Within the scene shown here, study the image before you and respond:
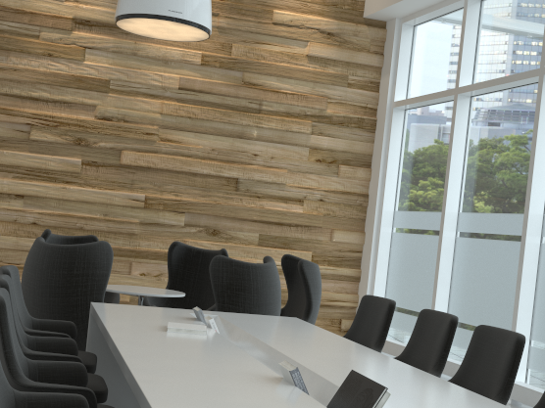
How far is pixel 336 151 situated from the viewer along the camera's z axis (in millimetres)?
11432

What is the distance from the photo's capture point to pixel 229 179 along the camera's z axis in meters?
11.1

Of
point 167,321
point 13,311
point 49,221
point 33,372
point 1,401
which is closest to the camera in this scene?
point 1,401

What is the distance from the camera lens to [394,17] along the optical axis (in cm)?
1133

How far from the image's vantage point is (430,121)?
10661mm

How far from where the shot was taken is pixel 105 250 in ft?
21.7

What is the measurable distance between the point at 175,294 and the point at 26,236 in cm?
348

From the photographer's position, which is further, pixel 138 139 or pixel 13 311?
pixel 138 139

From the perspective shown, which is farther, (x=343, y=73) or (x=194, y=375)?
(x=343, y=73)

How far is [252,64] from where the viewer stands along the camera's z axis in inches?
439

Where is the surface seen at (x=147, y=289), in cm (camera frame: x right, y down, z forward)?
(-117, 80, 813)

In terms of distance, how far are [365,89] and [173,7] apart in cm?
439

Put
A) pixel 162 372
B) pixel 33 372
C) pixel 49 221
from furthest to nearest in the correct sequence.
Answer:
pixel 49 221 → pixel 33 372 → pixel 162 372

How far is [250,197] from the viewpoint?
11160 mm

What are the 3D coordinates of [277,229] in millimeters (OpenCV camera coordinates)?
(71, 331, 11245)

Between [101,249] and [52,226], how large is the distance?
13.9 feet

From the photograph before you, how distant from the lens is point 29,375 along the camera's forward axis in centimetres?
407

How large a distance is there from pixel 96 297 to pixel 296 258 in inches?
103

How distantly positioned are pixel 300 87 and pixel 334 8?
3.75 ft

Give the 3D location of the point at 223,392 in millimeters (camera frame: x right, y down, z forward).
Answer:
(-180, 702, 3198)

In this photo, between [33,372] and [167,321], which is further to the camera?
[167,321]

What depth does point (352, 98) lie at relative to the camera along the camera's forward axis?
37.6ft

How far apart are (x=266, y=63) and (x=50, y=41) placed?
2645 mm
